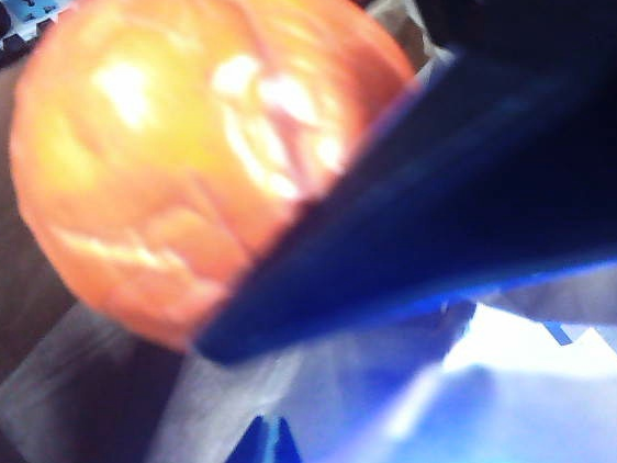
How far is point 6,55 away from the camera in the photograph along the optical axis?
1.346 ft

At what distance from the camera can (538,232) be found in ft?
0.24

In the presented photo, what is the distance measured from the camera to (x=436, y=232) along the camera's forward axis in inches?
3.03

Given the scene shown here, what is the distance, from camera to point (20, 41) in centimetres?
41.9

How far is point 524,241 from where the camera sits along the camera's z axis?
2.87 inches
